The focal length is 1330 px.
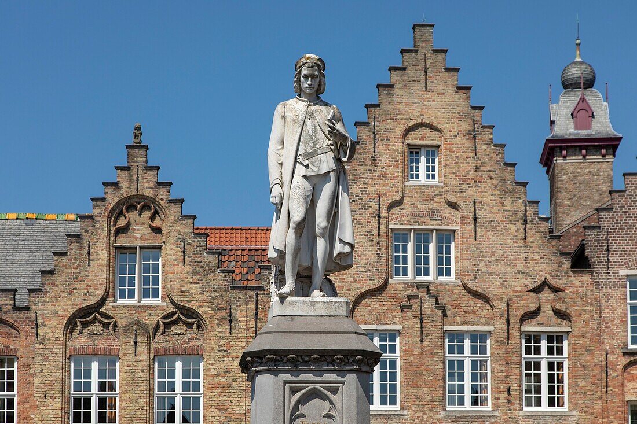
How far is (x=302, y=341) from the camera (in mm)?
12953

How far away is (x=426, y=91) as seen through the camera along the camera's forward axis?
34094 millimetres

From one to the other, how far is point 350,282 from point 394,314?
1.36 metres

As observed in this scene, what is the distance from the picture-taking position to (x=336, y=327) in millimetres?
13133

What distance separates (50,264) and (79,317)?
4681 mm

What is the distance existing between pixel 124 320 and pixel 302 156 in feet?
66.6

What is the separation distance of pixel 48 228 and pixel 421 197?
38.3 ft

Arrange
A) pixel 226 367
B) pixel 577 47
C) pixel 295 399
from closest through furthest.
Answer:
pixel 295 399 → pixel 226 367 → pixel 577 47

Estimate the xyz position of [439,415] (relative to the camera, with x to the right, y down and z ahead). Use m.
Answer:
(2.97, 5.02, 32.69)

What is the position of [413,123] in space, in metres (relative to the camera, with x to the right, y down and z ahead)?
(2.44, -2.27, 33.94)

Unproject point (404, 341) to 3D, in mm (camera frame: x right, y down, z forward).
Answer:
(2132, 3216, 32906)

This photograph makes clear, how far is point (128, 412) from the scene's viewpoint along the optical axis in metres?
32.8

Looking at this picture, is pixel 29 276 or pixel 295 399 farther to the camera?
pixel 29 276

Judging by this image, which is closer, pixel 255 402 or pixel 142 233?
pixel 255 402

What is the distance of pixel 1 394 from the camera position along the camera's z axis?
1299 inches

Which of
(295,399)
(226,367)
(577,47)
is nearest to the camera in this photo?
(295,399)

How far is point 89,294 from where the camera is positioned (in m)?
33.1

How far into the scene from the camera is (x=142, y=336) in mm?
33000

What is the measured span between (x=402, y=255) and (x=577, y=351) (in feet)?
16.4

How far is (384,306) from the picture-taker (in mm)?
33188

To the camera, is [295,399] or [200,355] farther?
[200,355]

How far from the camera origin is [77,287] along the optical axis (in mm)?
33094

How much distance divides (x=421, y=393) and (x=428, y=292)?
98.9 inches
